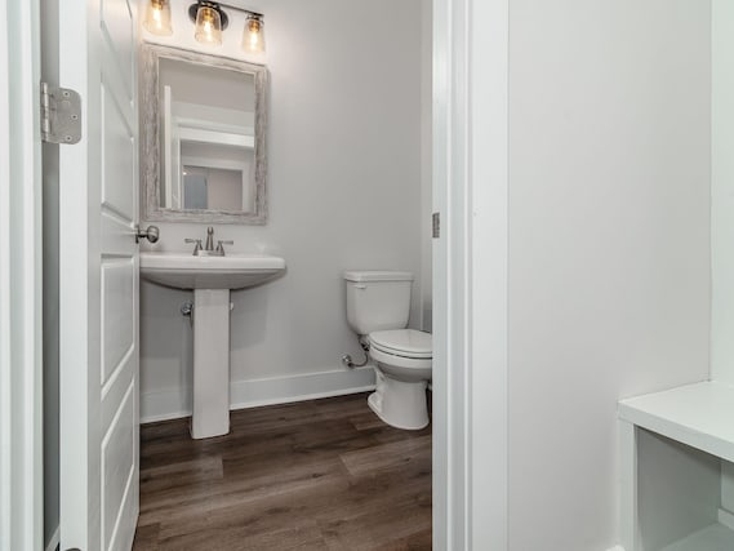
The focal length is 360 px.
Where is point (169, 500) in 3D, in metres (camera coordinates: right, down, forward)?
(-0.69, 0.78, 1.25)

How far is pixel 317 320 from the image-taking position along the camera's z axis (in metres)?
2.21

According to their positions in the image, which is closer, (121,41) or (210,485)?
(121,41)

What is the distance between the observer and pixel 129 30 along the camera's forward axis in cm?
104

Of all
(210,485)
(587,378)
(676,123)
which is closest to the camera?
(587,378)

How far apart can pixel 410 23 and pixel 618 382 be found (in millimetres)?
2514

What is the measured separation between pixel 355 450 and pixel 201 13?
7.45ft

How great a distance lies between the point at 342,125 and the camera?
7.33 ft

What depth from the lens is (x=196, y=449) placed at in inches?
62.7

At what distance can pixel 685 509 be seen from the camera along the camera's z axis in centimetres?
102

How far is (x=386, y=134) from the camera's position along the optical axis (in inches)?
93.5

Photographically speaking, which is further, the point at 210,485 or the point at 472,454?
the point at 210,485

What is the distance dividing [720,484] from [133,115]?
2122 millimetres

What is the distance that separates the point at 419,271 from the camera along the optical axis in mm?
2497

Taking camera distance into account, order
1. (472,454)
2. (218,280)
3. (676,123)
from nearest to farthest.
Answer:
(472,454), (676,123), (218,280)

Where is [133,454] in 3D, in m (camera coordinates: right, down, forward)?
(-0.70, 0.54, 1.08)

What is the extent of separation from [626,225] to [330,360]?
5.66 feet

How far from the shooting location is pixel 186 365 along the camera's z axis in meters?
1.90

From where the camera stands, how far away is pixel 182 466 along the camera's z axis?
57.4 inches

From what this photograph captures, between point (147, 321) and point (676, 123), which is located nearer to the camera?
point (676, 123)

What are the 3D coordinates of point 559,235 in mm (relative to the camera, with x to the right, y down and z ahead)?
(431, -90, 804)

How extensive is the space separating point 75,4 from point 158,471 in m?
1.52

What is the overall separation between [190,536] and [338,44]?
98.0 inches
